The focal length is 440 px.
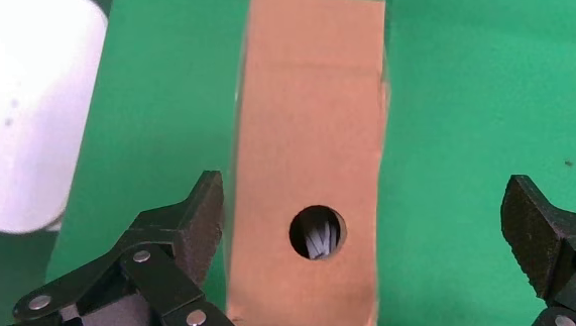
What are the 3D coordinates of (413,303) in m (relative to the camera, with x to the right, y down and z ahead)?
(0.102, 0.114, 0.349)

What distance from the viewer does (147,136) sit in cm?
39.3

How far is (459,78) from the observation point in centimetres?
36.8

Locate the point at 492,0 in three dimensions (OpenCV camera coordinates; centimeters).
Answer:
(18.4, -14.6, 37.5)

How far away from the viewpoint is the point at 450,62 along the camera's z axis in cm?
37.0

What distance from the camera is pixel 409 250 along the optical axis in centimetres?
35.4

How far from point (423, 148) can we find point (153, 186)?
0.23 metres

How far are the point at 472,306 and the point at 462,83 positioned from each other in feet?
0.61

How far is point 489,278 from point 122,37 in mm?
376

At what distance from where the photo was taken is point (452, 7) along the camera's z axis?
377 millimetres

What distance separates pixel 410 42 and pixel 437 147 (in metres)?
0.10

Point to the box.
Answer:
[313, 135]

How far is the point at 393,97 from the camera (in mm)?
369

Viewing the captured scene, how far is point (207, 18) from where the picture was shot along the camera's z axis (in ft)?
1.31

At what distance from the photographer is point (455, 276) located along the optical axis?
1.135ft
